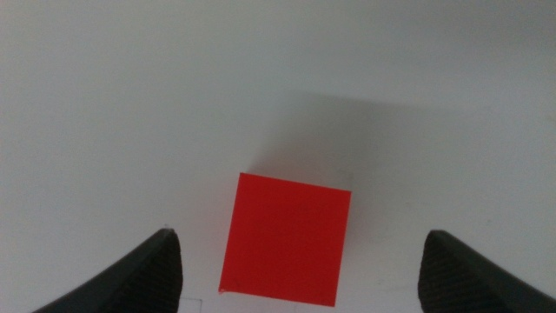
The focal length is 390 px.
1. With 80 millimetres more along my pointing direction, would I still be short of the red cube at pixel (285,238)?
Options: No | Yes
No
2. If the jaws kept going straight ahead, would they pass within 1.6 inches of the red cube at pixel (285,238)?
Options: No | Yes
Yes
